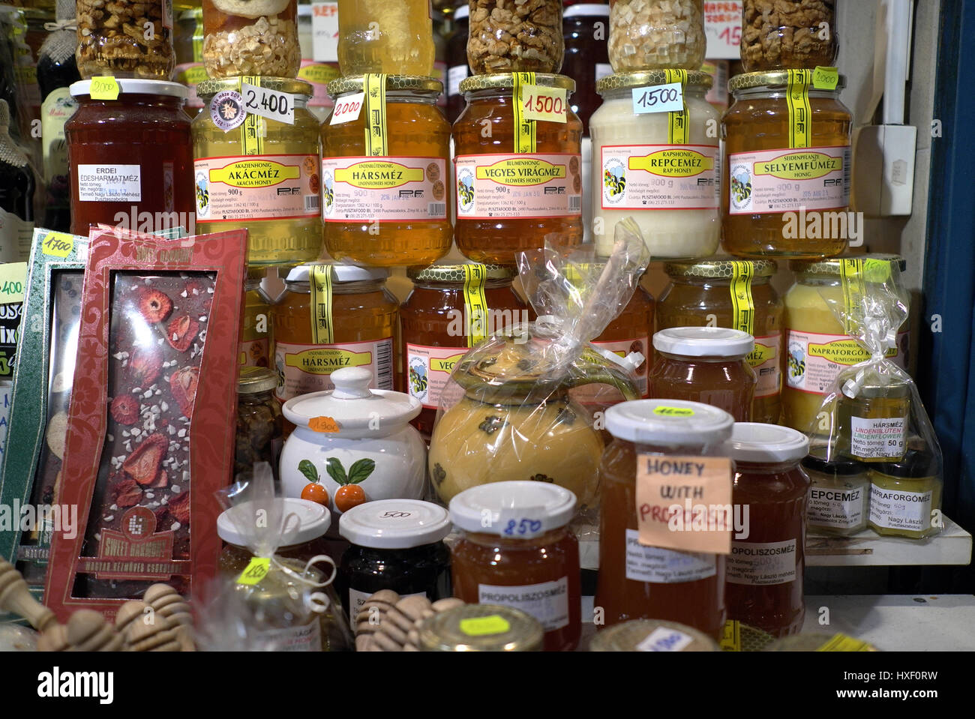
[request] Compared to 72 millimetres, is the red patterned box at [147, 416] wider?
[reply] Yep.
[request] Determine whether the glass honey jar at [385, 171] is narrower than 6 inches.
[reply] Yep.
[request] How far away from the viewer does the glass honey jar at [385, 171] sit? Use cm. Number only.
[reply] 92.2
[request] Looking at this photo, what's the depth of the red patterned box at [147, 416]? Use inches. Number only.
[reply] 33.0
